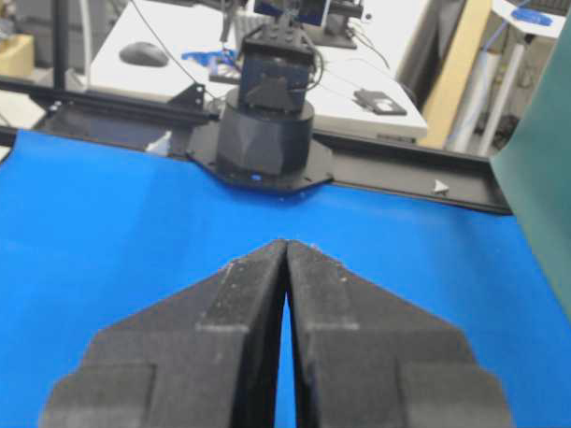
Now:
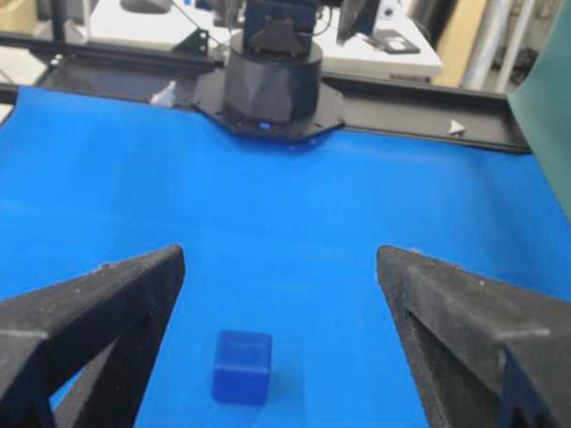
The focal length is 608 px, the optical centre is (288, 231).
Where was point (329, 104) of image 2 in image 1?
[319, 159]
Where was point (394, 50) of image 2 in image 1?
[382, 111]
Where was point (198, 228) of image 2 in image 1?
[188, 274]
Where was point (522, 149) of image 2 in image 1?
[504, 211]
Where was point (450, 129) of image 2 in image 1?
[435, 188]
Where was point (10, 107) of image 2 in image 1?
[8, 150]
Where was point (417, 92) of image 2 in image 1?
[402, 152]
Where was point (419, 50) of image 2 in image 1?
[405, 112]
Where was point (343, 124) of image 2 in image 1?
[331, 179]
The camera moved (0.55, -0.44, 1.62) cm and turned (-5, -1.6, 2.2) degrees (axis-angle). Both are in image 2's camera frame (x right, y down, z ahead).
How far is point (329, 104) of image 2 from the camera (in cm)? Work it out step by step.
Same point in image 1: (319, 159)
Lens distortion: small
With the camera's turn undone = (319, 159) rotated by (5, 1.6, -2.2) degrees = (333, 103)
Disparity in x = 333 - 329 = 4 px, too small to triangulate
Depth by eye ≈ 82.3 cm
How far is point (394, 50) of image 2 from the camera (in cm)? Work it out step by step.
Same point in image 1: (382, 111)
Lens distortion: small
With the camera's turn undone = (382, 111) rotated by (5, 1.6, -2.2) degrees = (396, 50)
Disparity in x = 396 - 394 = 2 px, too small to triangulate
Depth by eye ≈ 118.4 cm
